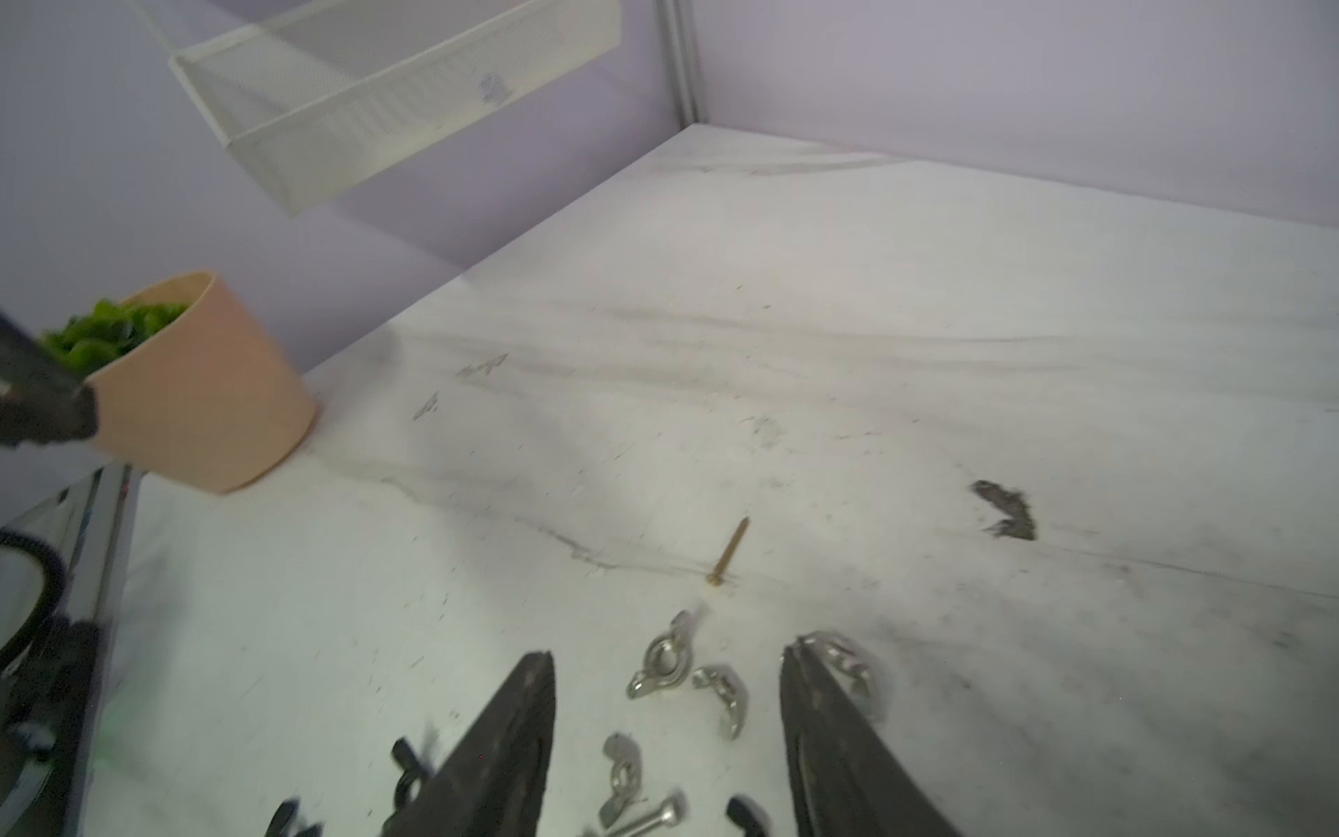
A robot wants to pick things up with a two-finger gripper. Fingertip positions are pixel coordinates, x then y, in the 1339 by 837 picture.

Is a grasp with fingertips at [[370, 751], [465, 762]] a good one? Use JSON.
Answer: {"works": true}

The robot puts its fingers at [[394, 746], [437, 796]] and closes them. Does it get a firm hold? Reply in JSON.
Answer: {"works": false, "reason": "slips"}

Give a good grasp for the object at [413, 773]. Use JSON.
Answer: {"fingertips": [[409, 814], [416, 727]]}

